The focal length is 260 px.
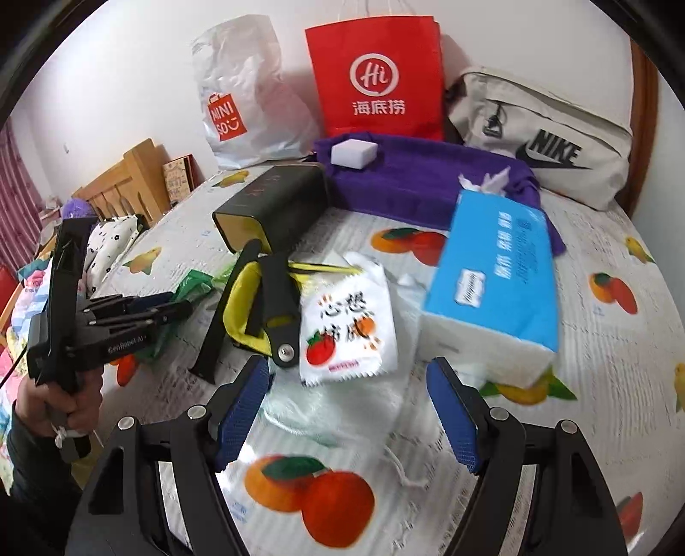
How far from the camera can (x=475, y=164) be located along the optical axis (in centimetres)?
35.5

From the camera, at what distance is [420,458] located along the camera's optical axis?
131 mm

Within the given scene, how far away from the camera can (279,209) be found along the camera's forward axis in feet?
0.784

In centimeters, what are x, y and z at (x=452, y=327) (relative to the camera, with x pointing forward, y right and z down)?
(13.6, 5.7, 2.0)

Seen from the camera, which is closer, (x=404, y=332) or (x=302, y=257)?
(x=404, y=332)

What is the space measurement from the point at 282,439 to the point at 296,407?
0.030 metres

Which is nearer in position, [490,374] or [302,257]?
[490,374]

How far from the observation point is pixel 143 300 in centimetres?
20.8

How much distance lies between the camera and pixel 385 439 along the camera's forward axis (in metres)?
0.142

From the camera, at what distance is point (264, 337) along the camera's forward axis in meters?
0.172

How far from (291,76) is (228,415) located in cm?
66.0

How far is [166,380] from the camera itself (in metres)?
0.183

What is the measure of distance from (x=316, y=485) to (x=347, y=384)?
6.9 cm

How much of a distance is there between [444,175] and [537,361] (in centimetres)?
31.5

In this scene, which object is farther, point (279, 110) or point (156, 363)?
point (279, 110)

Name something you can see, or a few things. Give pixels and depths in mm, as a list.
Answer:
- white sachet [349, 325]: 145 mm
- blue tissue pack [492, 282]: 140 mm

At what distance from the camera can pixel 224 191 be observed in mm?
427

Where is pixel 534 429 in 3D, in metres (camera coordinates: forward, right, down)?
(0.063, 0.063, 0.047)
